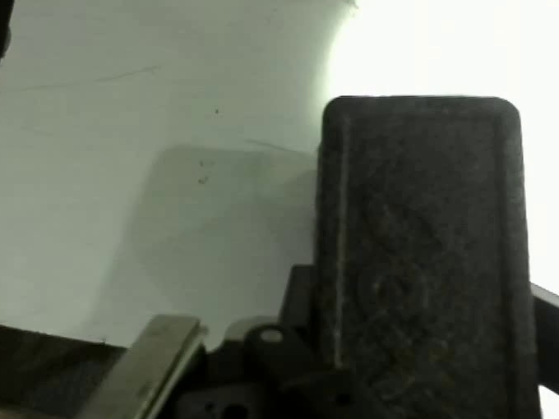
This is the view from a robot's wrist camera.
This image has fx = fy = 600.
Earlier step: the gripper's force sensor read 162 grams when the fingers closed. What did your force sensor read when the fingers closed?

It read 162 grams.

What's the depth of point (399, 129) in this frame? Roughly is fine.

Estimated at 152 mm.

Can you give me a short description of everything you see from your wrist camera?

A dark grey block with rounded corners and a faint raised pattern fills much of the right side, close to the dark gripper parts at the bottom. Behind it is a pale, lightly scratched surface with a bright glare at the upper right and a soft shadow to the left.

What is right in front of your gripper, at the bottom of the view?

A dark, rounded-corner block

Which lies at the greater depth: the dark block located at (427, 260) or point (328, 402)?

The farther one is the dark block located at (427, 260).

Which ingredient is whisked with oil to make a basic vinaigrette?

Vinegar

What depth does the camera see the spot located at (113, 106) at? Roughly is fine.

201 mm or so.

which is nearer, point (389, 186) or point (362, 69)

The closer one is point (389, 186).

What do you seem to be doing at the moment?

Gripping or handling an object over a pale surface

